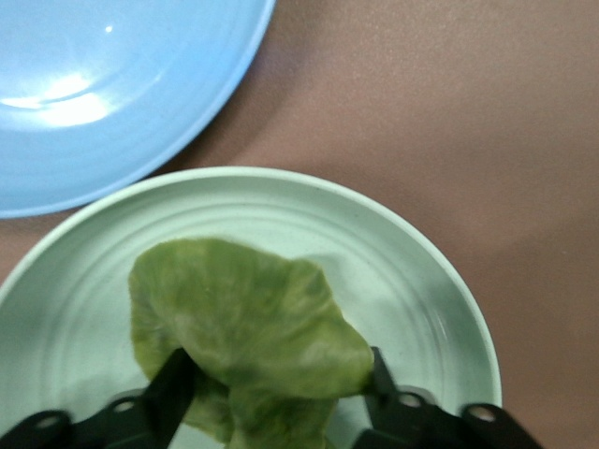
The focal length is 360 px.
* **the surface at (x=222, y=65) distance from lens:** 12.2 centimetres
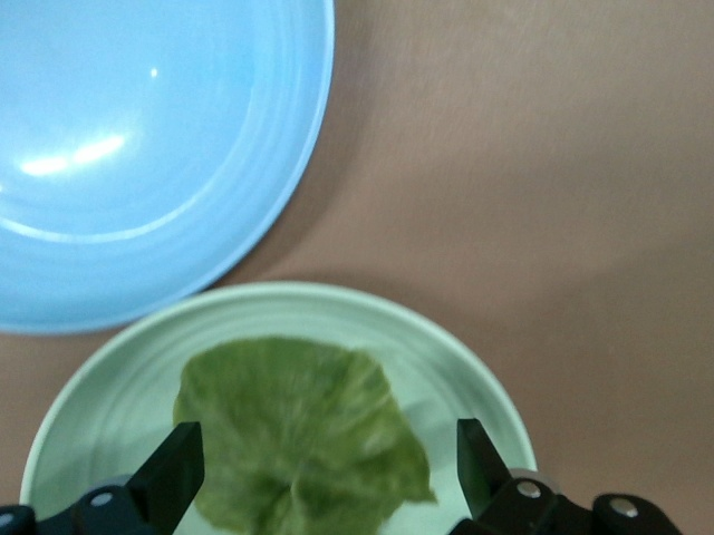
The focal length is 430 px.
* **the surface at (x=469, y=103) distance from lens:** 16.8 centimetres
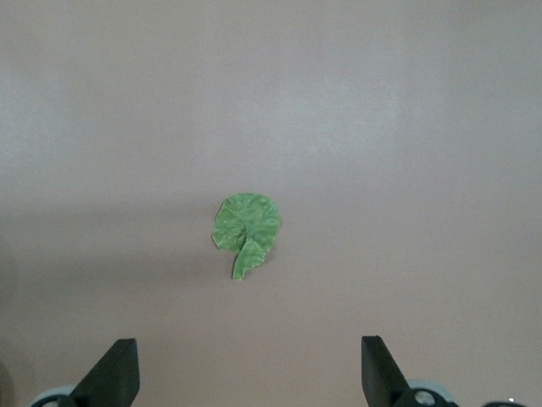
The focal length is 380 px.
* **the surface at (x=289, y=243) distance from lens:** 64.6 centimetres
